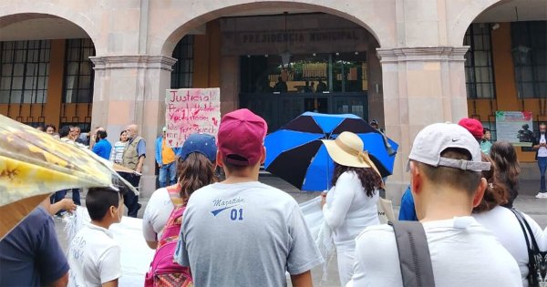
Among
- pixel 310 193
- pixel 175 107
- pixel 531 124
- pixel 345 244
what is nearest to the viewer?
pixel 345 244

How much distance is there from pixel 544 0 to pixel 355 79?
277 inches

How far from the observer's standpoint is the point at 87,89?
1809 cm

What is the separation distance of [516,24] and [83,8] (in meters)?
16.8

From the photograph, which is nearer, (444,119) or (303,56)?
(444,119)

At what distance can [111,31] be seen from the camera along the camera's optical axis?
12.2 meters

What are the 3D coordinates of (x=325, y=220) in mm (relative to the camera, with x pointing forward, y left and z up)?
(3531, -481, -716)

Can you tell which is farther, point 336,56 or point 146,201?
point 336,56

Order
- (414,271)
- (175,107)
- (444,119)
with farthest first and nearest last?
(444,119) > (175,107) > (414,271)

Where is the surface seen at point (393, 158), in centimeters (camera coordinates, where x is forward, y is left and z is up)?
(450, -143, -18)

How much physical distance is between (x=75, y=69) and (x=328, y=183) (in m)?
17.8

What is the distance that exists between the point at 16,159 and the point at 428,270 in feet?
4.90

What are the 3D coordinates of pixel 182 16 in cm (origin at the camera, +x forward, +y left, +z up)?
(1198, 288, 402)

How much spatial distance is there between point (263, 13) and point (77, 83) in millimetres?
9802

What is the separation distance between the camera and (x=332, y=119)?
14.4ft

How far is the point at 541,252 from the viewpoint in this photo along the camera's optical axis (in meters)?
2.08

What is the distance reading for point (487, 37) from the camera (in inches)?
635

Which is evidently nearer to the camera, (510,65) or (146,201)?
(146,201)

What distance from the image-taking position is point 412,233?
1267 millimetres

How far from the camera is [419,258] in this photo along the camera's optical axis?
4.03ft

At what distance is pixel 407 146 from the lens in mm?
10680

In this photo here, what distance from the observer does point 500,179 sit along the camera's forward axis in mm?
2658

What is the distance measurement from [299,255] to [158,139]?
975 centimetres
